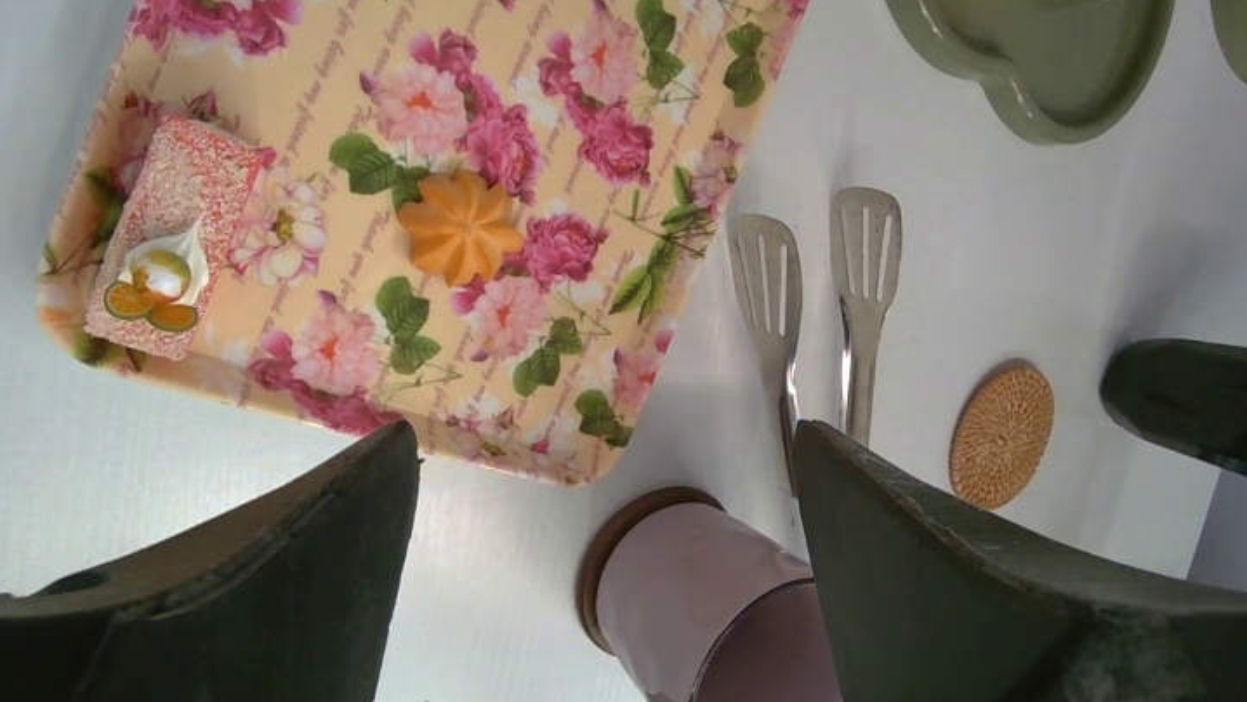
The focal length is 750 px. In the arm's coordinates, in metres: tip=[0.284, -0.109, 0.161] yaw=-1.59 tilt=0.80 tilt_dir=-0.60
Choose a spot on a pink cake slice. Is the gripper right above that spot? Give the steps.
Pink cake slice: pixel (197, 174)
Where the gripper would land: (411, 315)
Error right in the image ≈ -0.065 m
Error up in the image ≈ 0.052 m
Image right, in the arm's axes = (cos(yaw), sin(yaw)) = (cos(-1.59), sin(-1.59)) = (-0.019, -1.000)
Image up, in the arm's axes = (-sin(yaw), cos(yaw)) = (1.000, -0.019)
Move = error right * image right + error up * image up = -0.065 * (-0.019, -1.000) + 0.052 * (1.000, -0.019) = (0.053, 0.064) m
Goal = tip + move = (0.284, -0.109) + (0.053, 0.064) = (0.337, -0.045) m
Distance to move = sqrt(0.053^2 + 0.064^2) = 0.083 m
Lined up (within 0.02 m)? 0.083 >= 0.02, so no
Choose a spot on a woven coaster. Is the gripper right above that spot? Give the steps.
Woven coaster: pixel (1006, 423)
Where the gripper would land: (411, 315)
Error right in the image ≈ 0.373 m
Error up in the image ≈ -0.108 m
Image right, in the arm's axes = (cos(yaw), sin(yaw)) = (cos(-1.59), sin(-1.59)) = (-0.019, -1.000)
Image up, in the arm's axes = (-sin(yaw), cos(yaw)) = (1.000, -0.019)
Move = error right * image right + error up * image up = 0.373 * (-0.019, -1.000) + (-0.108) * (1.000, -0.019) = (-0.115, -0.371) m
Goal = tip + move = (0.284, -0.109) + (-0.115, -0.371) = (0.169, -0.480) m
Distance to move = sqrt((-0.115)^2 + (-0.371)^2) = 0.388 m
Lined up (within 0.02 m)? 0.388 >= 0.02, so no
